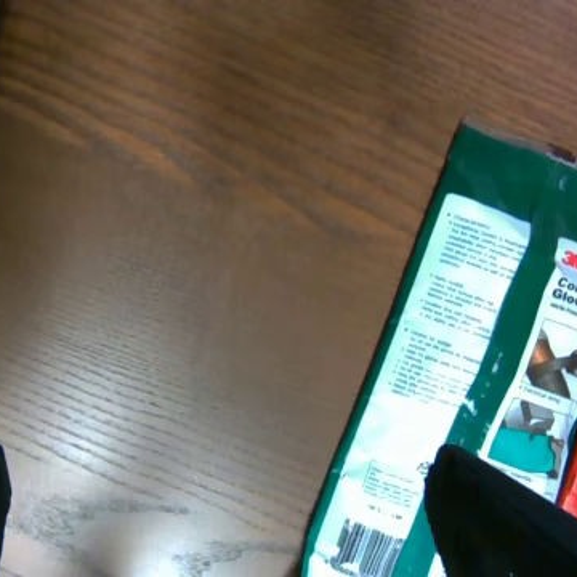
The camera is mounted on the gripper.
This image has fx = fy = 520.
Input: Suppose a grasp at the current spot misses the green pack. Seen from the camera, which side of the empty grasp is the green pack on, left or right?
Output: right
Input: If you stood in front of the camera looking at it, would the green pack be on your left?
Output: yes
